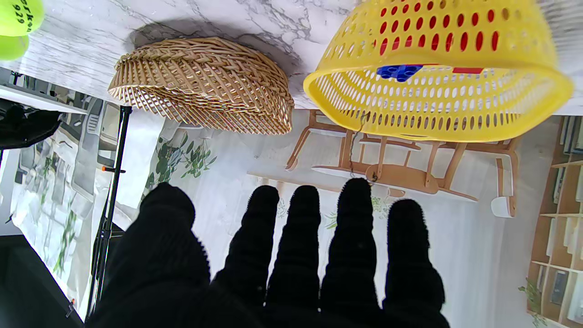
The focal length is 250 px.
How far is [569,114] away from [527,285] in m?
0.465

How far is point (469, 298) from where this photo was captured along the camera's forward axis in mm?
553

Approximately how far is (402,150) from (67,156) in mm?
2176

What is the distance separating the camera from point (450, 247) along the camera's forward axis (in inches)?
23.21

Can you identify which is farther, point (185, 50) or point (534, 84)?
point (185, 50)

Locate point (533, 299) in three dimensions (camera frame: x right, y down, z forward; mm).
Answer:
(548, 279, 540)

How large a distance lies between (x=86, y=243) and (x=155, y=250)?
70.08 inches

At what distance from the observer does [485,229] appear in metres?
0.590

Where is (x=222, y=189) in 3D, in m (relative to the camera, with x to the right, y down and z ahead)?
(-0.225, 0.055, 0.877)

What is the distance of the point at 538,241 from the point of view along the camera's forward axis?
56.2 centimetres

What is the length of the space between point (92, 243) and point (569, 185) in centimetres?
193.0

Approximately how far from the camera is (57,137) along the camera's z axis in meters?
1.972

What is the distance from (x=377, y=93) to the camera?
0.914ft

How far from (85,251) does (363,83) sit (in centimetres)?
175.0

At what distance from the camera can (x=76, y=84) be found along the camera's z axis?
2.338ft

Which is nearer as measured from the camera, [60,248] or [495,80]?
[495,80]

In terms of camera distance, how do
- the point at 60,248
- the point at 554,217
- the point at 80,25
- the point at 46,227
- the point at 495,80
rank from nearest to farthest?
1. the point at 495,80
2. the point at 80,25
3. the point at 554,217
4. the point at 60,248
5. the point at 46,227

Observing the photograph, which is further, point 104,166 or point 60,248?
point 60,248

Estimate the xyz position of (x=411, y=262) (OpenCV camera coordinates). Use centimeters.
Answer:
(5.1, 3.6, 10.1)

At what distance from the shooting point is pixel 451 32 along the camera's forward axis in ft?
0.443

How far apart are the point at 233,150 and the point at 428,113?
719 millimetres

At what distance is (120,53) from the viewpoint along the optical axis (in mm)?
399

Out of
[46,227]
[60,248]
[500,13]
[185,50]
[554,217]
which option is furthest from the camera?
[46,227]
